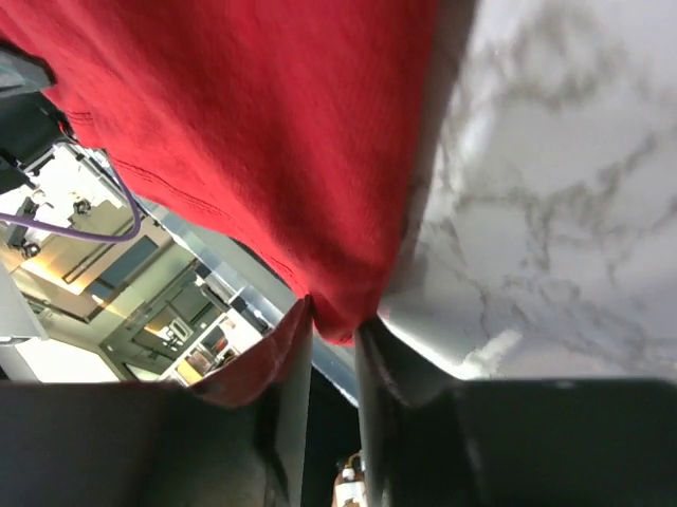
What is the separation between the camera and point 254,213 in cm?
9.5

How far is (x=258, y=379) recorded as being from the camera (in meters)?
0.081

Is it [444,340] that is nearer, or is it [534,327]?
[534,327]

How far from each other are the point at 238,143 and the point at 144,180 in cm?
11.0

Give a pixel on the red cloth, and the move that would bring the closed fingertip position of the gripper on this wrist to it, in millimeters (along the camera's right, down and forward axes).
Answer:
(275, 137), offset (-10, -43, -72)

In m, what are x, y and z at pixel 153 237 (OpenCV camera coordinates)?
(-2.139, -0.204, 4.825)

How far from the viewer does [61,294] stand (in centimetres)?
443.5

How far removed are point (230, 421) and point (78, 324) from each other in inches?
207.11

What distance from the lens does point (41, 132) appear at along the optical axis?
1.283ft

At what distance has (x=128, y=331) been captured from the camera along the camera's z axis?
4487mm

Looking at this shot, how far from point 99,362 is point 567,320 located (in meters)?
5.193

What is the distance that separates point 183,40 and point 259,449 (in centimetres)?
6.9

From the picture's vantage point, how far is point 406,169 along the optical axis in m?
0.063

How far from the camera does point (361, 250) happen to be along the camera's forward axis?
8.8 cm

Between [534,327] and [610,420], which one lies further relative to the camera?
[534,327]

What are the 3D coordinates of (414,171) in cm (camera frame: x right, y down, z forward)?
(1.2, -1.3, 6.3)

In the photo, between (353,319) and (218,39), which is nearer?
(218,39)

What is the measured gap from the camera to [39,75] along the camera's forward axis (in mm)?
208
